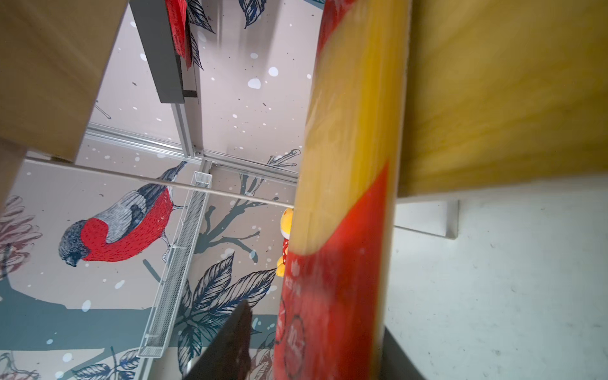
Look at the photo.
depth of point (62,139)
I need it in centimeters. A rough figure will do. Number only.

12

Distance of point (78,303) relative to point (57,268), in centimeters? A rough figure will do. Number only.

10

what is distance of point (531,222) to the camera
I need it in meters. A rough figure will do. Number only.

0.17

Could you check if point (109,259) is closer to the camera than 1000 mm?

yep

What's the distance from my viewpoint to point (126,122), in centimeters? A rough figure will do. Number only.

67

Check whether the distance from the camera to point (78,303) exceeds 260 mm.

yep

